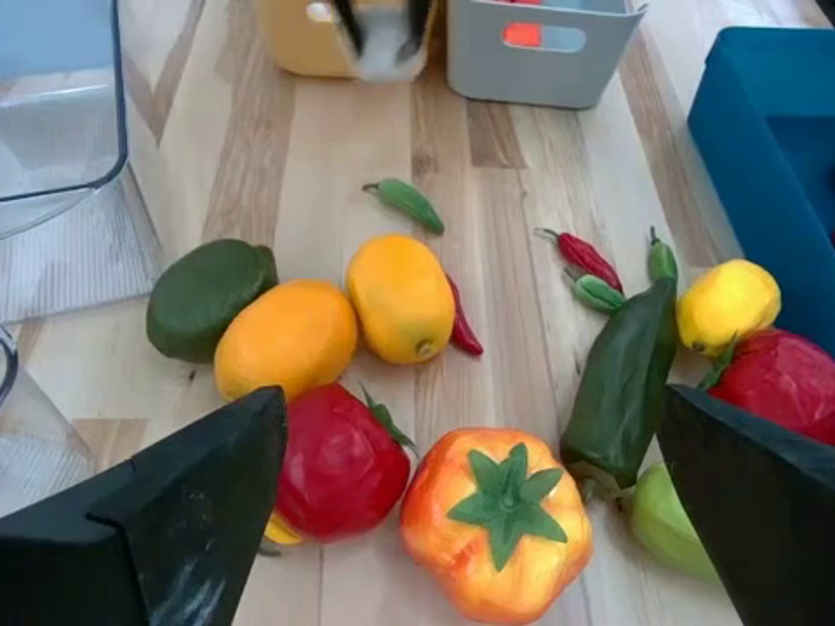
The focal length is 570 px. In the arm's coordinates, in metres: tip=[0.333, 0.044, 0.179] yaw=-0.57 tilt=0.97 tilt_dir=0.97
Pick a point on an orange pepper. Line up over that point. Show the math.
Orange pepper: at (496, 527)
Spot straight below the gripper: (433, 567)
Error right in the image: about 0.024 m
Error up in the image: about 0.012 m
Image right, in the arm's axes = (cos(yaw), sin(yaw)) = (cos(-0.57), sin(-0.57)) = (0.842, -0.540)
Image up, in the arm's axes = (-sin(yaw), cos(yaw)) = (0.540, 0.842)
Move = error right * image right + error up * image up = 0.024 * (0.842, -0.540) + 0.012 * (0.540, 0.842) = (0.027, -0.003) m
Target = tip + move = (0.333, 0.044) + (0.027, -0.003) = (0.360, 0.041) m
Length of the move = sqrt(0.027^2 + (-0.003)^2) = 0.027 m
Lined up before moving (within 0.02 m)? 0.027 >= 0.02, so no
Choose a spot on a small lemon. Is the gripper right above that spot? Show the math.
Small lemon: at (729, 305)
Spot straight below the gripper: (433, 567)
Error right in the image: about 0.160 m
Error up in the image: about 0.132 m
Image right, in the arm's axes = (cos(yaw), sin(yaw)) = (cos(-0.57), sin(-0.57)) = (0.842, -0.540)
Image up, in the arm's axes = (-sin(yaw), cos(yaw)) = (0.540, 0.842)
Move = error right * image right + error up * image up = 0.160 * (0.842, -0.540) + 0.132 * (0.540, 0.842) = (0.206, 0.025) m
Target = tip + move = (0.333, 0.044) + (0.206, 0.025) = (0.539, 0.069) m
Length of the move = sqrt(0.206^2 + 0.025^2) = 0.208 m
Lined up (within 0.02 m)? 0.208 >= 0.02, so no
